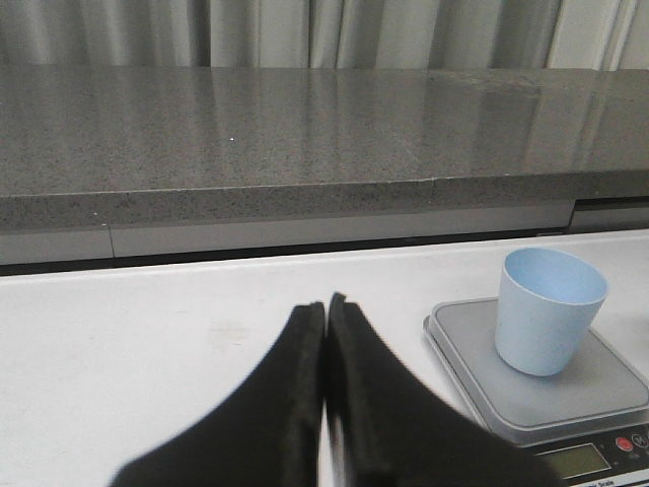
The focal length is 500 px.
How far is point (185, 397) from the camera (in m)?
0.41
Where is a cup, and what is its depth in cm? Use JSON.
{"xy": [546, 322], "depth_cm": 36.5}
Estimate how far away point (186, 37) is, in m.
1.03
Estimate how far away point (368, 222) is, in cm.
61.4
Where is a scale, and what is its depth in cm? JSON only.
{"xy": [580, 418], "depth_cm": 36.6}
